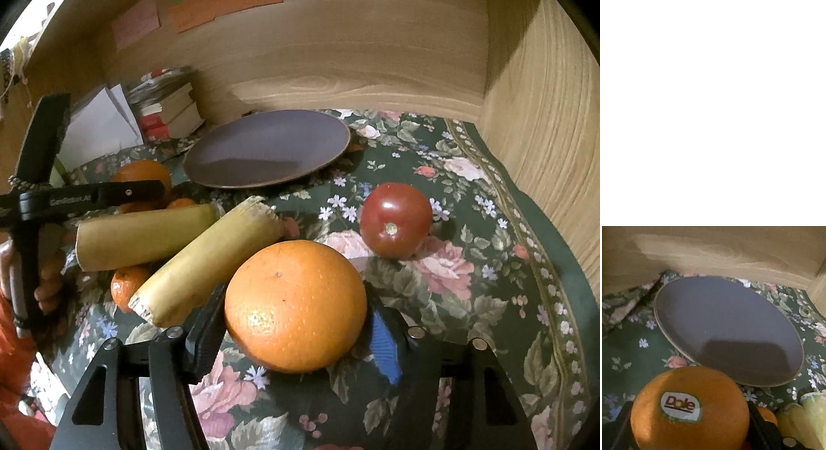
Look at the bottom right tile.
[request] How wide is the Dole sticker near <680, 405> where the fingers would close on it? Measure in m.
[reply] 0.019 metres.
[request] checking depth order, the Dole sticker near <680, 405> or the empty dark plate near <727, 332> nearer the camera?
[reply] The Dole sticker.
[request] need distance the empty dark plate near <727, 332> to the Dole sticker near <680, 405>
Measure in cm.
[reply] 15.1 centimetres.
